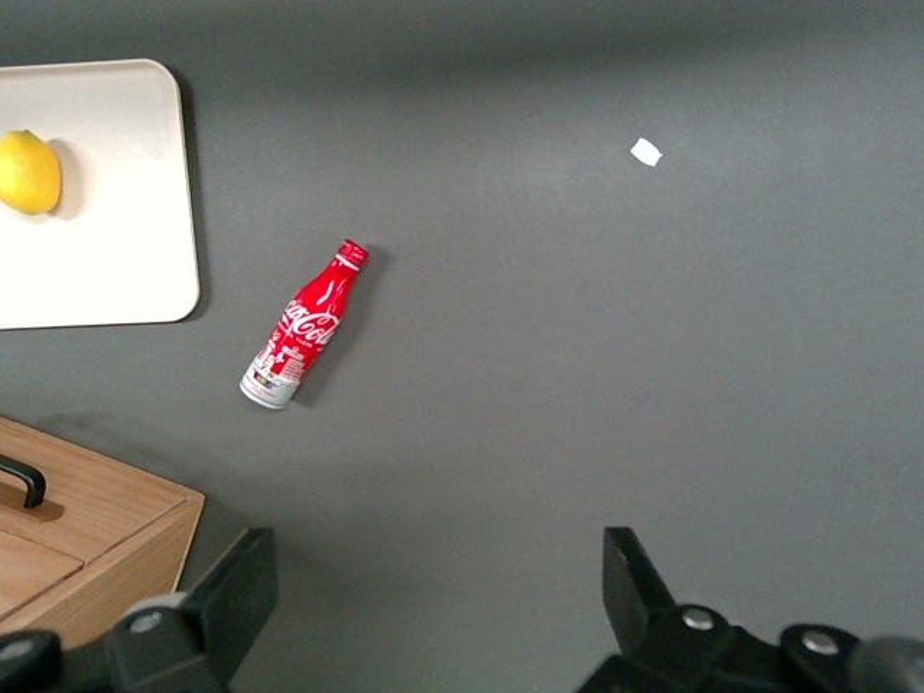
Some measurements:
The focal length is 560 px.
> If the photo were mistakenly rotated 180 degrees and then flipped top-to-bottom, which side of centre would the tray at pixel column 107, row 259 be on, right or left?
right
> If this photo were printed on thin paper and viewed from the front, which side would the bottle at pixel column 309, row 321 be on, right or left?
left
